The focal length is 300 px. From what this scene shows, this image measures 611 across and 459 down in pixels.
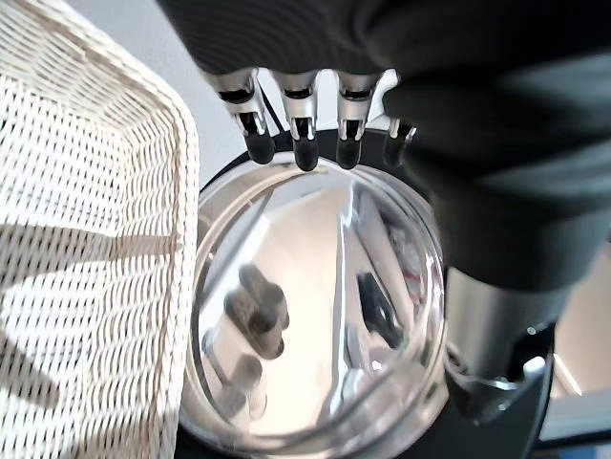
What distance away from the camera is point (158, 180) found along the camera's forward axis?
0.292 m

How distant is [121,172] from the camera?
31.0 centimetres

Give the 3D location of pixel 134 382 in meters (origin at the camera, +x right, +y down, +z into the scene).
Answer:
(-0.140, 0.106, 0.236)

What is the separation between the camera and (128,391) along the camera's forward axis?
0.235 metres

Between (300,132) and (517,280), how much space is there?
135 millimetres

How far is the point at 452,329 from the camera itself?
8.6 cm

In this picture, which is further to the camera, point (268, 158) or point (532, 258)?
point (268, 158)

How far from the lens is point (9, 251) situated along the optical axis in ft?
0.737

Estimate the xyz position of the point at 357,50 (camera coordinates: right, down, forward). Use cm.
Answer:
(1.0, -4.4, 6.7)

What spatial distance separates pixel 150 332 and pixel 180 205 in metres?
0.112

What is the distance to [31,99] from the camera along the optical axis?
0.259 meters

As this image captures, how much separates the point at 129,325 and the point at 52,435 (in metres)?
0.092

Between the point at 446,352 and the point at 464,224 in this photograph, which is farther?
the point at 446,352

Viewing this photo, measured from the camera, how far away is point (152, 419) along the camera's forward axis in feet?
0.721

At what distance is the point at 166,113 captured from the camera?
300 millimetres

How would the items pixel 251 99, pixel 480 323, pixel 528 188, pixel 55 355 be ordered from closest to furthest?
pixel 528 188
pixel 480 323
pixel 251 99
pixel 55 355

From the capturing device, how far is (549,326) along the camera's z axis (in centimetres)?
7.4

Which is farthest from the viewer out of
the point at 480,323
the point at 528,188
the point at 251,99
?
the point at 251,99

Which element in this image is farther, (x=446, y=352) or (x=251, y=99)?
(x=251, y=99)

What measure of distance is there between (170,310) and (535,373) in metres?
0.239

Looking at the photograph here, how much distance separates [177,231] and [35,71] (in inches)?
7.13

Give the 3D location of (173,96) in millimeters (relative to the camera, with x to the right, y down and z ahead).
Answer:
(-137, -149, 296)

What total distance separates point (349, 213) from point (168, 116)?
0.206 metres
